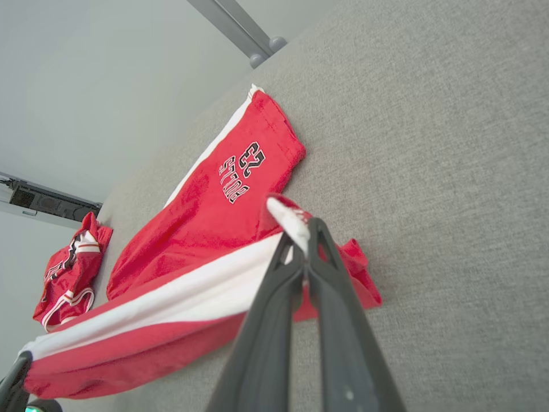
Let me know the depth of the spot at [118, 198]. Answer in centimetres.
It's about 58.7 centimetres away.

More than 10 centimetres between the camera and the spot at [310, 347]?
yes

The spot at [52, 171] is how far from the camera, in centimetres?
Approximately 108.2 centimetres.

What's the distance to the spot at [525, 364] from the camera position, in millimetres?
It's 123 millimetres away.

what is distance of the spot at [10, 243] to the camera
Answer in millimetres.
Close to 889 millimetres.

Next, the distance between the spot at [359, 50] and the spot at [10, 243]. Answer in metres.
I get 1.112 metres.

